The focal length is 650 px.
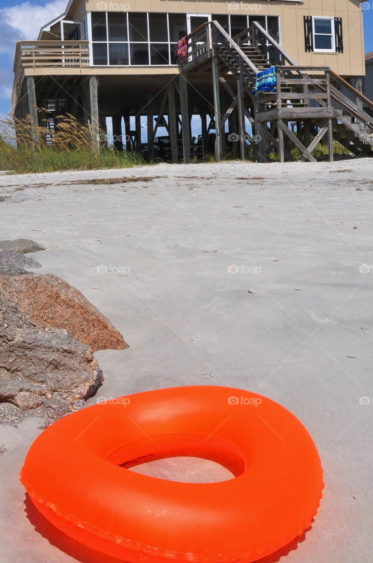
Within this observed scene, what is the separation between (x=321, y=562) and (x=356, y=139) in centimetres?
1538

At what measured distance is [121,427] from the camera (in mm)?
2488

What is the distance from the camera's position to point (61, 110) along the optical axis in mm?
26797

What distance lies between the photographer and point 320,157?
1636 cm

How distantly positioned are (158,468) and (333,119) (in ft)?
49.7

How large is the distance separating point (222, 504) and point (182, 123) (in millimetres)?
19323

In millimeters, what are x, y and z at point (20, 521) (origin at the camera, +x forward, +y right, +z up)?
(2159, -535, -769)

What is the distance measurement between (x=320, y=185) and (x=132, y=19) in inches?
538

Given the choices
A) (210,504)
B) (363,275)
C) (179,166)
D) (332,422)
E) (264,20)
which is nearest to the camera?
(210,504)

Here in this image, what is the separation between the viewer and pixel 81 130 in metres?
17.2

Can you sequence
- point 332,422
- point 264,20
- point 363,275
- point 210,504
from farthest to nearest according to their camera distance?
point 264,20
point 363,275
point 332,422
point 210,504

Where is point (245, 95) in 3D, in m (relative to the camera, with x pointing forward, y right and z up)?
(19.45, 1.81, 5.72)

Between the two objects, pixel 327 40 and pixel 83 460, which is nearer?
pixel 83 460

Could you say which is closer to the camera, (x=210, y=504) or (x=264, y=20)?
(x=210, y=504)

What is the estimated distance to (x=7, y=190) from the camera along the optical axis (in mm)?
10573

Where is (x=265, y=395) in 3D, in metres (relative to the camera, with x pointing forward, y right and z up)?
(2.96, 0.36, -0.51)

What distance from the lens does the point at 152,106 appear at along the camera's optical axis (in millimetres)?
25854

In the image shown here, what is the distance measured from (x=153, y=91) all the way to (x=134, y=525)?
2355cm

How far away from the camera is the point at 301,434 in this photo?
93.4 inches

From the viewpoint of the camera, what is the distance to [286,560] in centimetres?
198

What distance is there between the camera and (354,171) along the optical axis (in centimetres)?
1190

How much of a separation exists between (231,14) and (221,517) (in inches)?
841

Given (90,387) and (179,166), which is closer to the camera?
(90,387)
